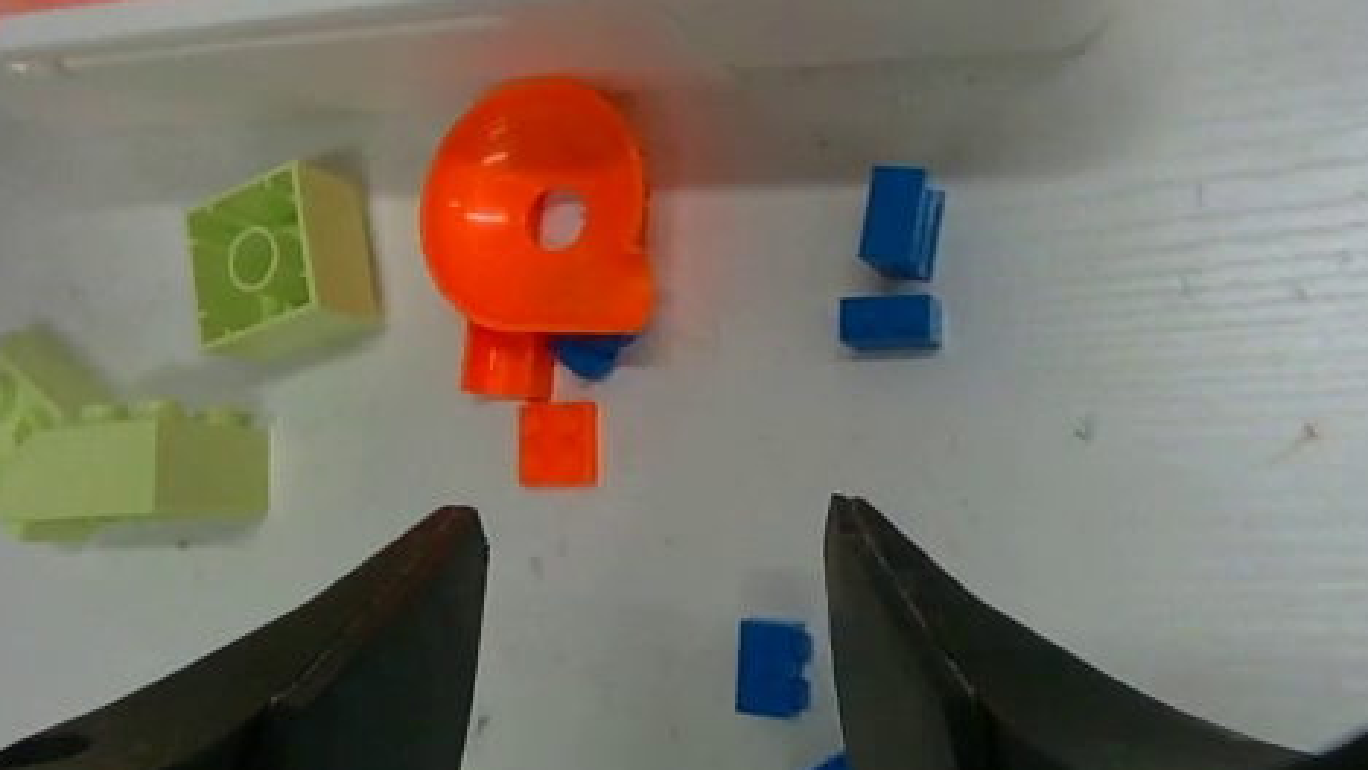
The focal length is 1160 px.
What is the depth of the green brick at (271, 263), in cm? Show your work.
Physical size ≈ 3.7 cm
Edge pixels: (193, 275), (369, 248)
Apparent size = √((369 − 193)² + (275 − 248)²) = 178 px
Distance from the camera = focal length × physical size / apparent size = 1160 × 3.7 / 178 = 24.1 cm
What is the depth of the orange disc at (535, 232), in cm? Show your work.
Physical size ≈ 4.6 cm
Edge pixels: (528, 80), (541, 330)
Apparent size = √((541 − 528)² + (330 − 80)²) = 250 px
Distance from the camera = focal length × physical size / apparent size = 1160 × 4.6 / 250 = 21.3 cm
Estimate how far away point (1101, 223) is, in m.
0.19
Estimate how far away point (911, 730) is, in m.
0.09
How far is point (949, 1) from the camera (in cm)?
16.7
